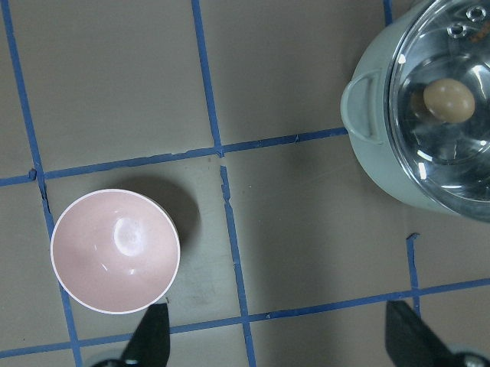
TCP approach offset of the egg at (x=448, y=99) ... 25 centimeters
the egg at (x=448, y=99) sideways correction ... right 21 centimeters
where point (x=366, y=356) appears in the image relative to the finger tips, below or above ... below
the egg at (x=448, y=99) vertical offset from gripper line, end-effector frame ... up 13 centimeters
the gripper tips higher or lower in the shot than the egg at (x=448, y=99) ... lower
